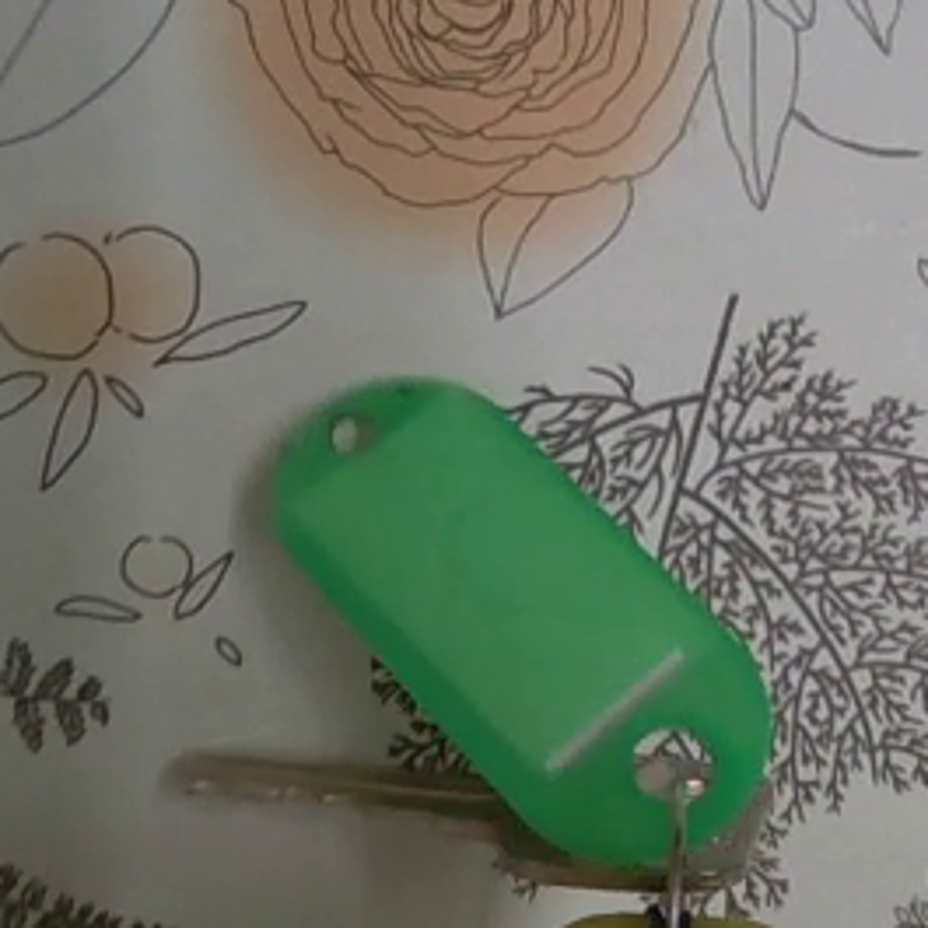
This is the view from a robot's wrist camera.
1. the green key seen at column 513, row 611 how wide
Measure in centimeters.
2.2cm
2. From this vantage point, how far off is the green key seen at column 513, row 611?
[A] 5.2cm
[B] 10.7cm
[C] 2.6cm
[B]
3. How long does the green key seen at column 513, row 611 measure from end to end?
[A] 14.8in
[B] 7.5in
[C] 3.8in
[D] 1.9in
[D]
